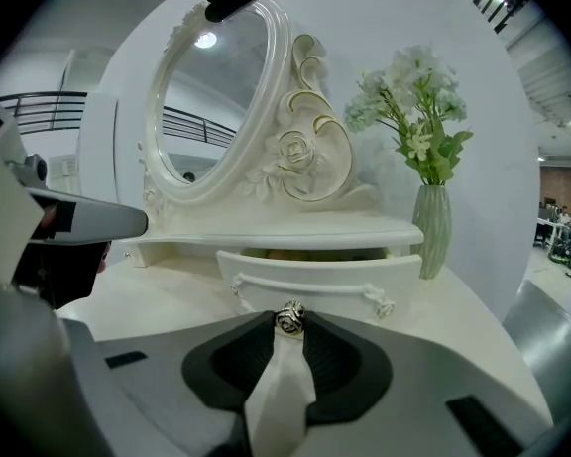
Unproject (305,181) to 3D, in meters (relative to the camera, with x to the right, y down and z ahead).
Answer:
(0.032, -0.074, 0.233)

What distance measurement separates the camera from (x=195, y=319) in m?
0.15

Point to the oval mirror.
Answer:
[201, 99]

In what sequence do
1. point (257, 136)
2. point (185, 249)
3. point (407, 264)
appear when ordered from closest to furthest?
point (407, 264) → point (257, 136) → point (185, 249)

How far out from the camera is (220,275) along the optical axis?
0.861 feet

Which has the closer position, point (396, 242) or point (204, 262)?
point (396, 242)

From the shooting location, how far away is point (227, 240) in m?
0.15

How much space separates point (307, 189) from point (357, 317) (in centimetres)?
19.1

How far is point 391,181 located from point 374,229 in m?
0.19

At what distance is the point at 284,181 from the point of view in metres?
0.24

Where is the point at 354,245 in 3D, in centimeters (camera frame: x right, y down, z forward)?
(4.8, 1.1, 9.8)

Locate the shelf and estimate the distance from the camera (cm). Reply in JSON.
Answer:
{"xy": [266, 241], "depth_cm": 12.3}

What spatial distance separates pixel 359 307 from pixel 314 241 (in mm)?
61

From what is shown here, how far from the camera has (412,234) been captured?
92mm

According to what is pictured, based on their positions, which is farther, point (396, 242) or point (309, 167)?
point (309, 167)

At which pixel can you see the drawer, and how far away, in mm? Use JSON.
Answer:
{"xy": [310, 277], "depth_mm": 102}

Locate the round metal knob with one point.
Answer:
(289, 316)

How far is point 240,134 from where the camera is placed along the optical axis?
0.781 feet

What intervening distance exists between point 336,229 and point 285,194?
149 mm

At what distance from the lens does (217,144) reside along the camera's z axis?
3.91m

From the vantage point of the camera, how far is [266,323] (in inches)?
3.27
